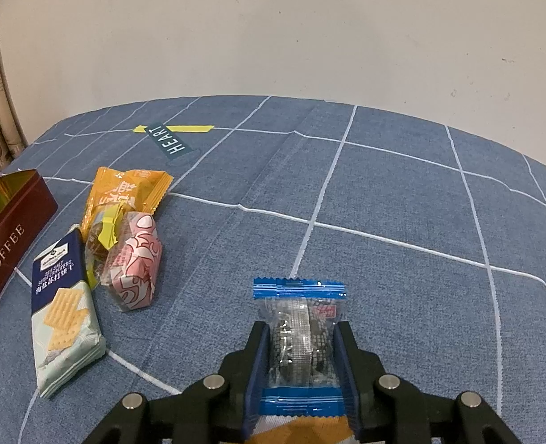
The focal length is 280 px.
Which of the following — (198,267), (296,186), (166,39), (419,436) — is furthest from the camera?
(166,39)

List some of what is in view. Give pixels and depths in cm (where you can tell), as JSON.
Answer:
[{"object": "blue checked tablecloth", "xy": [394, 199], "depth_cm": 19.2}, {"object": "cracker pack", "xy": [64, 309]}, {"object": "orange packet", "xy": [126, 193], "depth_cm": 17.5}, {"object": "pink wrapped sweet", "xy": [133, 266], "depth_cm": 12.7}, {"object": "blue-edged clear candy packet", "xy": [301, 331]}]

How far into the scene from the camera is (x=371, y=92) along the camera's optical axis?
12.80 inches

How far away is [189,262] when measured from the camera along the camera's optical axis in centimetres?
16.1

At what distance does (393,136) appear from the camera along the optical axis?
273mm

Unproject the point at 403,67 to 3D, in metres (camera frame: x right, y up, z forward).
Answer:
(0.159, 0.206, 0.285)

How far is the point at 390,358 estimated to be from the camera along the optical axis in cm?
10.8

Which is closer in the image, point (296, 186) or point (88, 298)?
point (88, 298)

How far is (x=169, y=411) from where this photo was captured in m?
0.063

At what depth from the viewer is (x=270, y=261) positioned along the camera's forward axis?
0.518ft

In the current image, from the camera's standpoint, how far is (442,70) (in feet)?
0.860

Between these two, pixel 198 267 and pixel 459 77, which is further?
pixel 459 77

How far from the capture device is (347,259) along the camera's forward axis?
0.506 feet

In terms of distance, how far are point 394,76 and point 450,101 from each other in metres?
0.082

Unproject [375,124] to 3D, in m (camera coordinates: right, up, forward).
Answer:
(0.119, 0.120, 0.297)

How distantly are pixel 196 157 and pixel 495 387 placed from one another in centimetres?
29.6

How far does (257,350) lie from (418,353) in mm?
80

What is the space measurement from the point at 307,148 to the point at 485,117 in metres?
0.261
